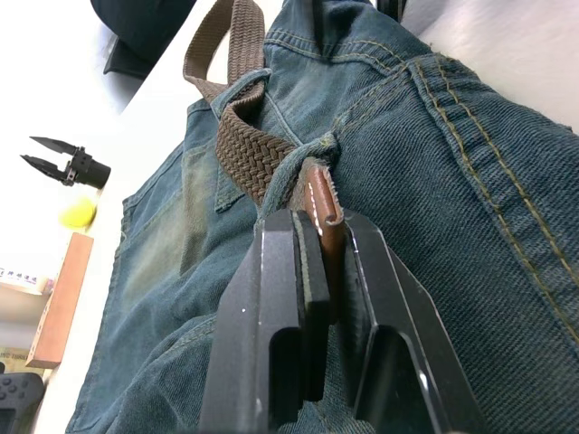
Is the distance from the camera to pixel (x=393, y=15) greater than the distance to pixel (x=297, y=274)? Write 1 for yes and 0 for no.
1
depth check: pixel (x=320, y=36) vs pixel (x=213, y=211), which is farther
Pixel (x=213, y=211)
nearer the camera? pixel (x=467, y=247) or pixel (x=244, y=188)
Pixel (x=467, y=247)
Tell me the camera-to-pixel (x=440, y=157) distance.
10.3 cm
